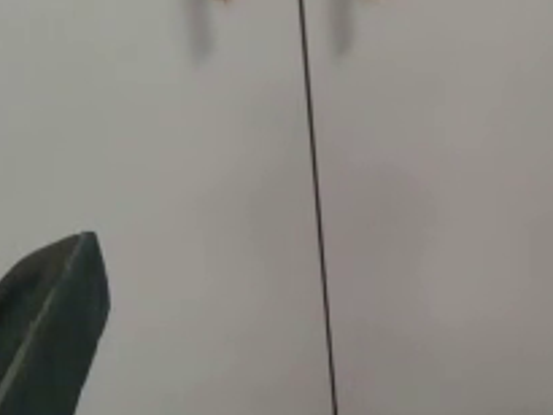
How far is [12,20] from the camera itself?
0.532m

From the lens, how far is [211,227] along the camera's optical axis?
0.609 meters

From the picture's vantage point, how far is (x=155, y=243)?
0.619 meters

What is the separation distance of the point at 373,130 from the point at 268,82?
7.1cm

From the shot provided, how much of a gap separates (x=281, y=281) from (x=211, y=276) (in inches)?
1.95

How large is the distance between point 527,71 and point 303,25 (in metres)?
0.135

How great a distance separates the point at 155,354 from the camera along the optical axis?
0.682 metres

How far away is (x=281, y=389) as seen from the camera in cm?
69.9

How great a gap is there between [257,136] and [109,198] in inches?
4.34

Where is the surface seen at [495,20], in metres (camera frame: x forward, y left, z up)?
(0.512, -0.126, 0.107)

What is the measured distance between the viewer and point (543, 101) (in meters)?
0.539

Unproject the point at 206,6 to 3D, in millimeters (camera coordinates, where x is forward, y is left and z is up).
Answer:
(520, 38, 112)

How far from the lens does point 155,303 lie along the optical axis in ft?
2.135

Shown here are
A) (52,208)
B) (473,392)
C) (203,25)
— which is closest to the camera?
(203,25)

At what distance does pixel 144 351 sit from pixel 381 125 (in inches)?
10.31

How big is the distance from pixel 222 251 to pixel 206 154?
0.078m

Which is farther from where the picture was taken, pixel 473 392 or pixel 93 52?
pixel 473 392

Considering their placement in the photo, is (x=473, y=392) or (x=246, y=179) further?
(x=473, y=392)

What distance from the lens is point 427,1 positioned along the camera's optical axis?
0.509m

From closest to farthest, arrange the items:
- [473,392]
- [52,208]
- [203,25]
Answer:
[203,25] < [52,208] < [473,392]

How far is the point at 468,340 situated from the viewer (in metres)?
0.657

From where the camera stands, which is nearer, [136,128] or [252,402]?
[136,128]

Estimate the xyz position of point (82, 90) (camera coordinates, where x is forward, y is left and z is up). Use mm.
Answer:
(555, 114, 69)
